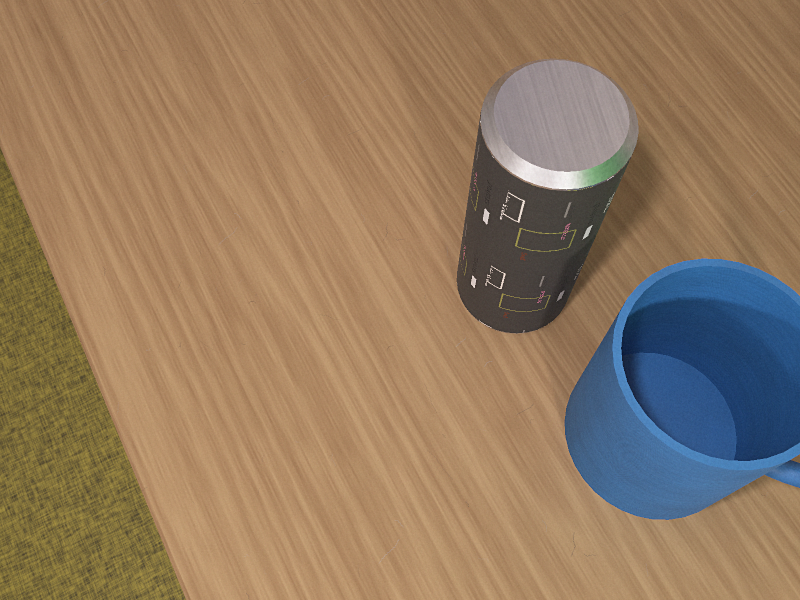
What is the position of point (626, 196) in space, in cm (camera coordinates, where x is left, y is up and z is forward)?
(-11.3, 5.2, 42.8)

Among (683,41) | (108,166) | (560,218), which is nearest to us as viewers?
(560,218)

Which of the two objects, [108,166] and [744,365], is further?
[108,166]

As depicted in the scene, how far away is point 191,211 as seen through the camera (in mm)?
424

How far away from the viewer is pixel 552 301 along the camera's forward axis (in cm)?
36.7

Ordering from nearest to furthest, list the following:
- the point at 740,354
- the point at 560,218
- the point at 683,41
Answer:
the point at 560,218
the point at 740,354
the point at 683,41

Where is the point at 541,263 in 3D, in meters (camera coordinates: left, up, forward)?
(-0.054, 0.014, 0.327)

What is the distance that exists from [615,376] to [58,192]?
11.38 inches

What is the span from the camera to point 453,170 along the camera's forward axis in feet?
1.424

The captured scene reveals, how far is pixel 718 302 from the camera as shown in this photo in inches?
13.12

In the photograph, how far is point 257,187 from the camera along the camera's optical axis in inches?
16.91

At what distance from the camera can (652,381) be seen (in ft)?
1.261

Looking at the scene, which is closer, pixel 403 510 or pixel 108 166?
pixel 403 510

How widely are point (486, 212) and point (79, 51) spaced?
0.273 m

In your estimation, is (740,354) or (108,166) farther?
(108,166)

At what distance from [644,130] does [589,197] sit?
17.8cm

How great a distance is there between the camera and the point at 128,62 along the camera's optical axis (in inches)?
18.14

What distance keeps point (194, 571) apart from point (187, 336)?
0.105 meters

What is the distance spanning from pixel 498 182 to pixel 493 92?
3.0 centimetres

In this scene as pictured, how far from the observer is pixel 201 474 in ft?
1.216

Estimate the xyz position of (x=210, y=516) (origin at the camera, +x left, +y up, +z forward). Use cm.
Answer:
(8.0, -9.1, 36.4)

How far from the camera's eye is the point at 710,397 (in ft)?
1.252

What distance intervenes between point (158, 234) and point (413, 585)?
0.204m
